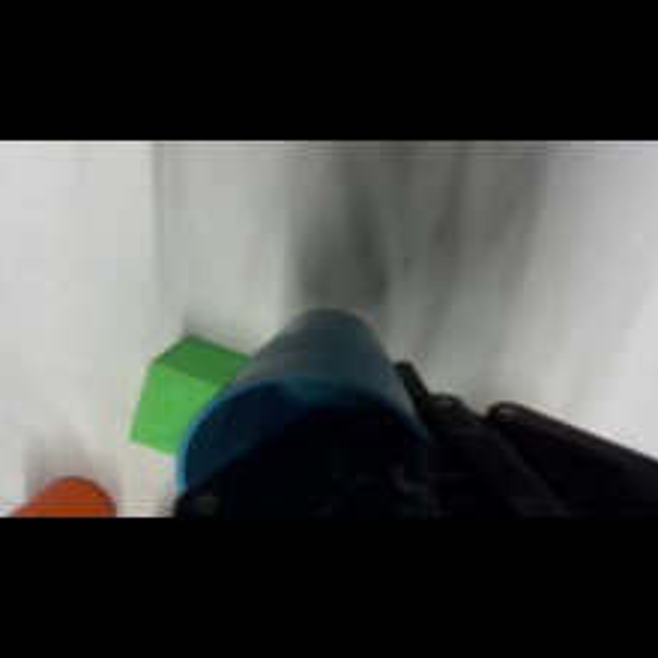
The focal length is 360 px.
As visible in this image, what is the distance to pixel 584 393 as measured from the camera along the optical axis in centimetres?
25.1

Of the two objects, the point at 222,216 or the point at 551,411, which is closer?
the point at 222,216

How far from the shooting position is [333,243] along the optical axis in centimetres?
23.2

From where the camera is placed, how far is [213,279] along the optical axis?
0.796 feet

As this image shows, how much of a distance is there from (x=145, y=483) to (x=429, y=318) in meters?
0.257

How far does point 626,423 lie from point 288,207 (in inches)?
11.00

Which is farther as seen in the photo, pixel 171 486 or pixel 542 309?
pixel 171 486

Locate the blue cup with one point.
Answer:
(303,396)

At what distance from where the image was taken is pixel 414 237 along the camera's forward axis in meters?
0.228

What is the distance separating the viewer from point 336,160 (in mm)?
219

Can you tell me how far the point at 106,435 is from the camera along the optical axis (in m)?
0.281

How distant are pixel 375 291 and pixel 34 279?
0.762 feet

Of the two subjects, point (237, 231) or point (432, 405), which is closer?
point (432, 405)

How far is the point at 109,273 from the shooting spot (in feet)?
0.806

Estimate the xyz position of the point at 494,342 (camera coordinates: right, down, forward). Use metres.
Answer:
(0.113, 0.009, 0.244)

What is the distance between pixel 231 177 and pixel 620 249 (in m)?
0.245

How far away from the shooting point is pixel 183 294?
24.7cm

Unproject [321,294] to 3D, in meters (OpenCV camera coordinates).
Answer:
(-0.005, -0.023, 0.241)
